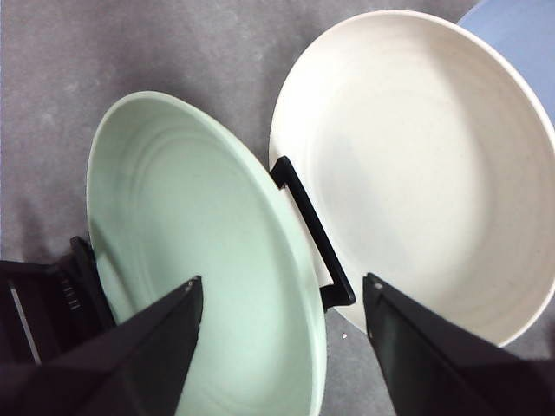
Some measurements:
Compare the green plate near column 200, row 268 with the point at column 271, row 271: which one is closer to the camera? The point at column 271, row 271
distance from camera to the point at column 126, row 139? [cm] 22.6 centimetres
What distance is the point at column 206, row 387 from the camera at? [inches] 9.4 inches
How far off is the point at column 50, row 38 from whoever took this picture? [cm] 34.1 centimetres
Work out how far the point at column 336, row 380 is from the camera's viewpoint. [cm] 31.3 centimetres
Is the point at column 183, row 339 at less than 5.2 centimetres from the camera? No
